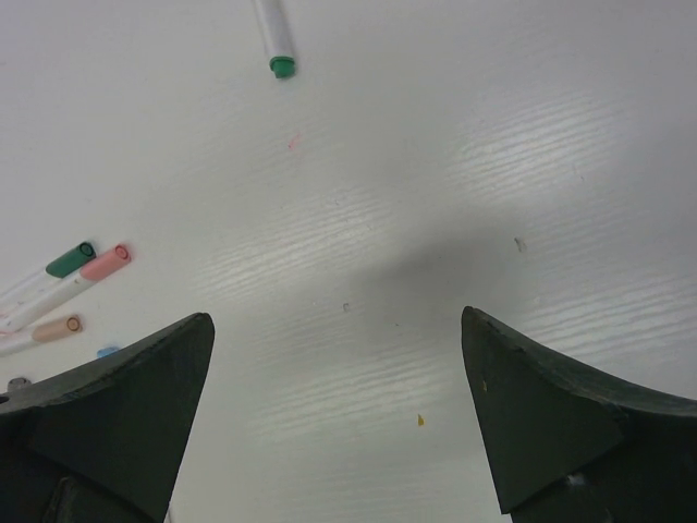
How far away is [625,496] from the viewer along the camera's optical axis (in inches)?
2.50

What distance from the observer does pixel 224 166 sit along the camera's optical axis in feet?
0.781

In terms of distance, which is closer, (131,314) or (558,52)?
(558,52)

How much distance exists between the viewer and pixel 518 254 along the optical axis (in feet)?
0.665

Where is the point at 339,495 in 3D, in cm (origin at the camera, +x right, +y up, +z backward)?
(-0.6, -13.1, -24.3)

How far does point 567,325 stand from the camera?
0.200 m

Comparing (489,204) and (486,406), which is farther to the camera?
(489,204)

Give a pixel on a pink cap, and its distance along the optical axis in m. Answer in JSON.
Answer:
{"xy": [105, 263], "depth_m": 0.259}

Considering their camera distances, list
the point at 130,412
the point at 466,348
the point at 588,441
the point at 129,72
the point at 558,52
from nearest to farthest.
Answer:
the point at 588,441 → the point at 130,412 → the point at 466,348 → the point at 558,52 → the point at 129,72

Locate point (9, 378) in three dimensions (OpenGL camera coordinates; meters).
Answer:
(-0.243, -0.081, -0.302)

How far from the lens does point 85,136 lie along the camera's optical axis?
261 mm

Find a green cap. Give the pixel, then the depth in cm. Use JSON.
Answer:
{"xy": [71, 260], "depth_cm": 26.4}

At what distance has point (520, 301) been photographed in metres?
0.205

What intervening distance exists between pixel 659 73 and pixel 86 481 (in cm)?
23.8

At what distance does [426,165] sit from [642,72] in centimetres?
9.8

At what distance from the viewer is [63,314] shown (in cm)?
28.1

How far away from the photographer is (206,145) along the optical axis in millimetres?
240

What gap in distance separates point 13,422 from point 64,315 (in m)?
0.260
